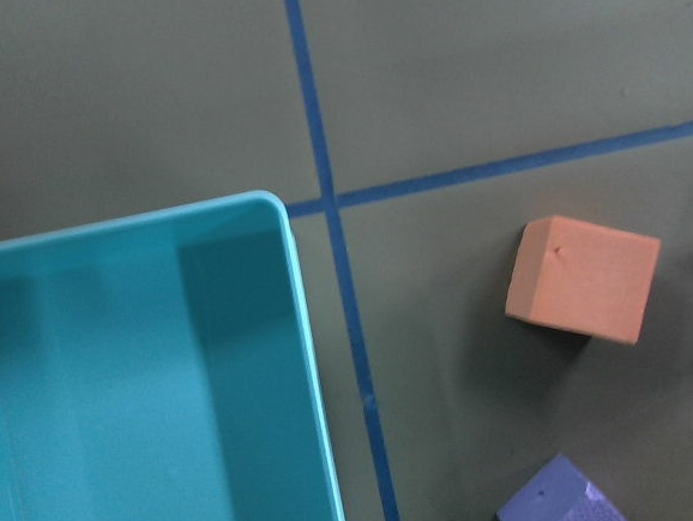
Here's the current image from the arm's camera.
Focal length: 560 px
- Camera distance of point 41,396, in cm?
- 38.5 centimetres
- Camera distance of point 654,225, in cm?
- 37.7 centimetres
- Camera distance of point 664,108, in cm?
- 37.7 centimetres
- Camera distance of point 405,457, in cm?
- 38.1 centimetres
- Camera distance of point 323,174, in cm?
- 38.3 centimetres
